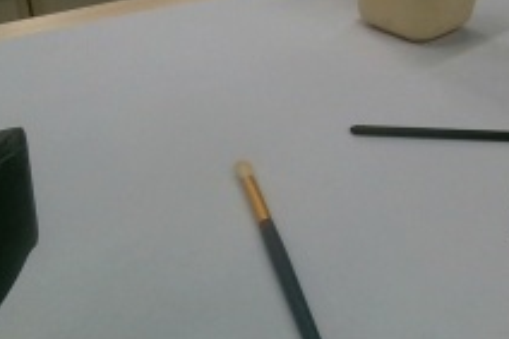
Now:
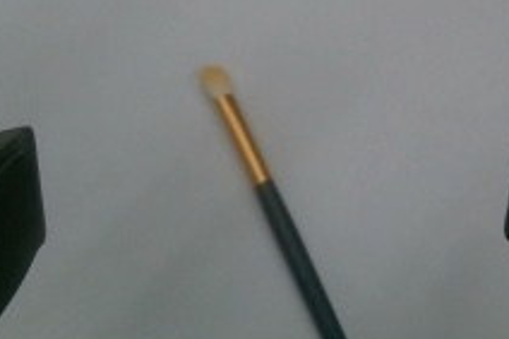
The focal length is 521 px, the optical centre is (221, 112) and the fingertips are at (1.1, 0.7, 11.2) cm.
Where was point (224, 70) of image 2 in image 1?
[250, 164]
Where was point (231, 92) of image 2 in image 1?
[253, 174]
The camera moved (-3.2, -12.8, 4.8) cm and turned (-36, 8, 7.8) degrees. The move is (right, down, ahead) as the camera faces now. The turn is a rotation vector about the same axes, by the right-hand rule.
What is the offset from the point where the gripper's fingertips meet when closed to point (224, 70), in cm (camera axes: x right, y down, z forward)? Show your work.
In image 1: (250, 164)
Lens distortion: small
With the camera's turn undone = (250, 164) rotated by (36, -8, -7.8) degrees = (156, -192)
Shift in y = -192 - 70 = -262 px
Pixels from centre = -192 - 112 = -304 px
Depth = (focal length * move down - pixels from centre * move ahead) / shift = (521 * (-12.8) - (-304) * 4.8) / (-262) = (-6668.8 - (-1459.2)) / (-262) = -5209.6 / (-262) = 19.9 cm
Right of the camera = (x - centre x) * depth / focal length = (224 - 221) * 19.9 / 521 = 0.1 cm
Down from the camera = (y - centre y) * depth / focal length = (70 - 112) * 19.9 / 521 = -1.6 cm
Offset = (right, down, depth) - fingertips = (0.1, -1.6, 19.9) - (1.1, 0.7, 11.2) = (-1.0, -2.3, 8.7) cm
Is that point where the fingertips would close? no
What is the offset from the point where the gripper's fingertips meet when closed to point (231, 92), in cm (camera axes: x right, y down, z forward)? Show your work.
In image 1: (253, 174)
Lens distortion: small
With the camera's turn undone = (253, 174) rotated by (36, -8, -7.8) degrees = (161, -179)
Shift in y = -179 - 92 = -271 px
Pixels from centre = -179 - 112 = -291 px
Depth = (focal length * move down - pixels from centre * move ahead) / shift = (521 * (-12.8) - (-291) * 4.8) / (-271) = (-6668.8 - (-1396.8)) / (-271) = -5272 / (-271) = 19.5 cm
Right of the camera = (x - centre x) * depth / focal length = (231 - 221) * 19.5 / 521 = 0.4 cm
Down from the camera = (y - centre y) * depth / focal length = (92 - 112) * 19.5 / 521 = -0.7 cm
Offset = (right, down, depth) - fingertips = (0.4, -0.7, 19.5) - (1.1, 0.7, 11.2) = (-0.7, -1.4, 8.3) cm
Is that point where the fingertips would close? no
